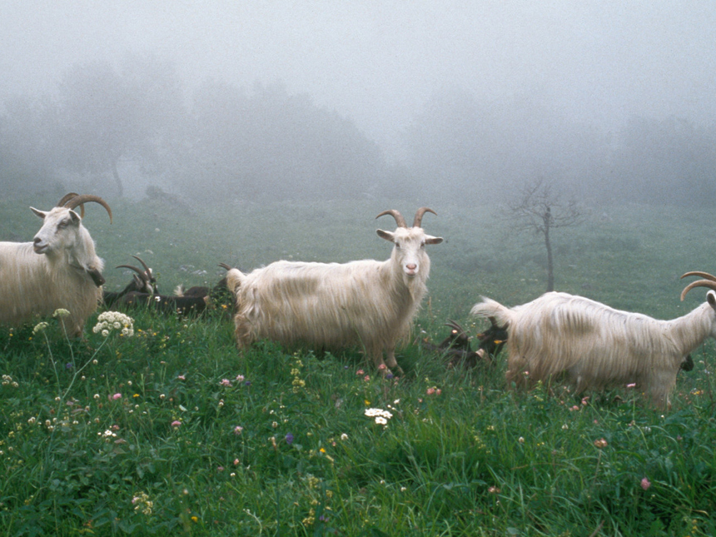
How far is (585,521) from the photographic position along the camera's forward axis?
2.16m

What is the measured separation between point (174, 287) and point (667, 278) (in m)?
7.75

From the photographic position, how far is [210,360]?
452 centimetres

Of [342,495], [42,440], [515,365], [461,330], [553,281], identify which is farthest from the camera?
[553,281]

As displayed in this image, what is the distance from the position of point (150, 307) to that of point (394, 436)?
189 inches

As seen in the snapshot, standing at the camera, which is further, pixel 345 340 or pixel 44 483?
pixel 345 340

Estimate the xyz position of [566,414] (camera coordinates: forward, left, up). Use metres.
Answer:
(3.41, -1.34, -0.93)

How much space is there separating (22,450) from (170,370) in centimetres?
141

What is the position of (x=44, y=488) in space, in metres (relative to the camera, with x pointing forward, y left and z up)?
(2.66, 1.56, -1.09)

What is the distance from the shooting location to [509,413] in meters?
3.19

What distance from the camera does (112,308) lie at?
6.91 metres

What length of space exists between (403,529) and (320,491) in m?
0.44

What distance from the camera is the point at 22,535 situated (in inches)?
94.3

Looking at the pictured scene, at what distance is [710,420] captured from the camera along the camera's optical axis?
257 centimetres

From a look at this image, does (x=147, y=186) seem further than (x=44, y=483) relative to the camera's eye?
Yes

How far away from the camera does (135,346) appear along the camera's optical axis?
4.57 meters

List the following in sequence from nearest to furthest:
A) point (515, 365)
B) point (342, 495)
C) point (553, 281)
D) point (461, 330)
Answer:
point (342, 495) < point (515, 365) < point (461, 330) < point (553, 281)

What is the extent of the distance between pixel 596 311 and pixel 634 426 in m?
2.43

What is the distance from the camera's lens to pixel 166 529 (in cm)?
235

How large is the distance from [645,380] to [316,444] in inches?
137

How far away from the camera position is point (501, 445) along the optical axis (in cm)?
266

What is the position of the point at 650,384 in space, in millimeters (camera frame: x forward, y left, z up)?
(4920, -2712, -1073)

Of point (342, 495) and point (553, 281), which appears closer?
point (342, 495)
